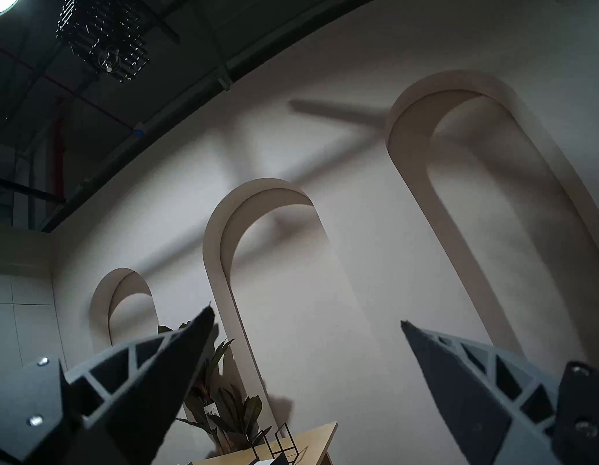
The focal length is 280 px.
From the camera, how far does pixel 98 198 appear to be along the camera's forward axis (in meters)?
2.333

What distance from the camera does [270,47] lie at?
1995mm

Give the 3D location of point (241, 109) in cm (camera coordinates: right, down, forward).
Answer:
(-40.6, -85.3, 195.0)

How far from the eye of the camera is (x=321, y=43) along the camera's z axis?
6.036 feet

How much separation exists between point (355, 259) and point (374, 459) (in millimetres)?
1116

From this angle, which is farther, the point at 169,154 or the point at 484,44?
the point at 169,154

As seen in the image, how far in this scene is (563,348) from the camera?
3.756ft

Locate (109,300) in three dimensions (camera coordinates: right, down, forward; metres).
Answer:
(-1.622, 0.565, 2.258)

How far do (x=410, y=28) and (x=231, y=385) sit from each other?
2397 millimetres

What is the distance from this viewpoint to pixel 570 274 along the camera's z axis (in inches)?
47.42

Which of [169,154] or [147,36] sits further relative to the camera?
[147,36]

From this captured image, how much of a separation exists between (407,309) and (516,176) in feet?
3.182

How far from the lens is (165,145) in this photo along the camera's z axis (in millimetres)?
2146

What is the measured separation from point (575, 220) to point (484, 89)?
0.904 meters

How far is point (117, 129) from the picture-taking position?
3882mm

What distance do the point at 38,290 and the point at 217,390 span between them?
197.1 centimetres

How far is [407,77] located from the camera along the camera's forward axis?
61.75 inches

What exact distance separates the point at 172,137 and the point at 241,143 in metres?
0.659

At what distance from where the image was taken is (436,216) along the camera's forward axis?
5.014ft

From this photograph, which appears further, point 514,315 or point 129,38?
point 514,315

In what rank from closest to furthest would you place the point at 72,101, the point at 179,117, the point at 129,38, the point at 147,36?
1. the point at 129,38
2. the point at 179,117
3. the point at 147,36
4. the point at 72,101

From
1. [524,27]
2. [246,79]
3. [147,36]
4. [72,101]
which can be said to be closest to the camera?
[524,27]

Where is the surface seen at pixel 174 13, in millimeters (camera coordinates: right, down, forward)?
(-1411, -2472, 2867)
